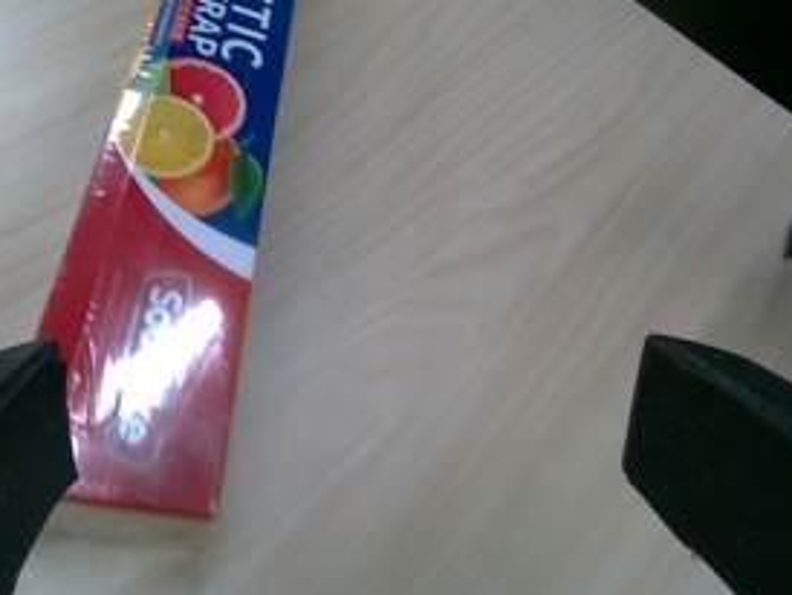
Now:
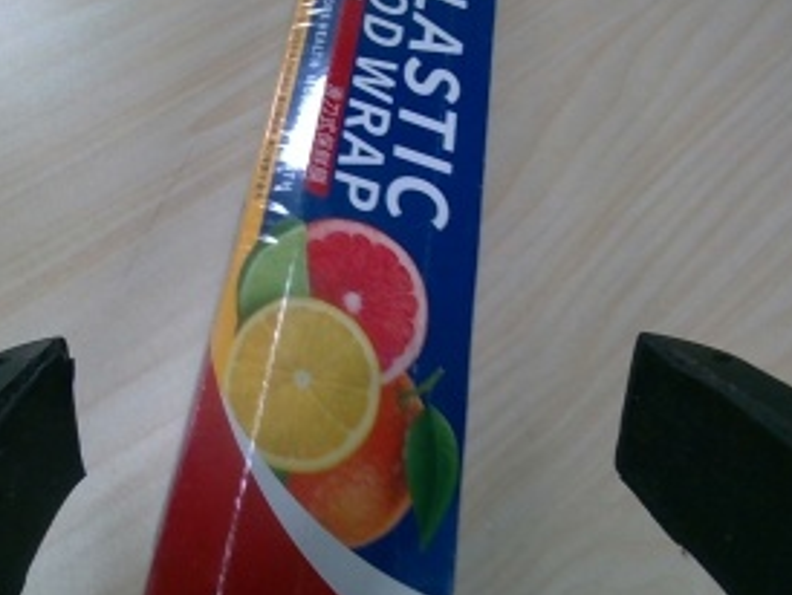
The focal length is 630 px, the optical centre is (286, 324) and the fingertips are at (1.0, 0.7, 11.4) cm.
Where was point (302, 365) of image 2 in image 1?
[164, 126]
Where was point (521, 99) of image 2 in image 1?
[352, 42]
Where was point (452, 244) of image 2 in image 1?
[264, 76]
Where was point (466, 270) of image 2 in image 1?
[273, 89]
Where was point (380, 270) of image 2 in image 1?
[215, 84]
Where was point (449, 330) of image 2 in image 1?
[260, 118]
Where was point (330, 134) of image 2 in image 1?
[185, 15]
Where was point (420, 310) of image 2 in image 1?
[241, 106]
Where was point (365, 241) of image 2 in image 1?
[207, 70]
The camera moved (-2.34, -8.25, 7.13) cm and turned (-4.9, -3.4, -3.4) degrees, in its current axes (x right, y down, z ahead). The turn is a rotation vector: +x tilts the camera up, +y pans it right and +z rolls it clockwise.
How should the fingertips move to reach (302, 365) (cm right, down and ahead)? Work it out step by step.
In image 1: (164, 126)
Lens distortion: small
Without the rotation = (164, 126) rotated by (4.9, 3.4, 3.4) degrees = (213, 61)
Disparity in y = 61 - 365 = -304 px
Pixels from centre = 61 - 324 = -263 px
Depth = (focal length * move down - pixels from centre * move ahead) / disparity = (630 * (-8.25) - (-263) * 7.13) / (-304) = (-5197.5 - (-1875.19)) / (-304) = -3322.31 / (-304) = 10.9 cm
Right of the camera = (x - centre x) * depth / focal length = (302 - 286) * 10.9 / 630 = 0.3 cm
Down from the camera = (y - centre y) * depth / focal length = (365 - 324) * 10.9 / 630 = 0.7 cm
Offset = (right, down, depth) - fingertips = (0.3, 0.7, 10.9) - (1.0, 0.7, 11.4) = (-0.7, 0.0, -0.5) cm
Between the fingers? yes
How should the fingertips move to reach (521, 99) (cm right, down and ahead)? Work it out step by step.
In image 1: (352, 42)
Lens distortion: small
Without the rotation = (352, 42) rotated by (4.9, 3.4, 3.4) degrees = (413, -22)
Disparity in y = -22 - 99 = -121 px
Pixels from centre = -22 - 324 = -346 px
Depth = (focal length * move down - pixels from centre * move ahead) / disparity = (630 * (-8.25) - (-346) * 7.13) / (-121) = (-5197.5 - (-2466.98)) / (-121) = -2730.52 / (-121) = 22.6 cm
Right of the camera = (x - centre x) * depth / focal length = (521 - 286) * 22.6 / 630 = 8.4 cm
Down from the camera = (y - centre y) * depth / focal length = (99 - 324) * 22.6 / 630 = -8.1 cm
Offset = (right, down, depth) - fingertips = (8.4, -8.1, 22.6) - (1.0, 0.7, 11.4) = (7.4, -8.8, 11.2) cm
Between the fingers? no
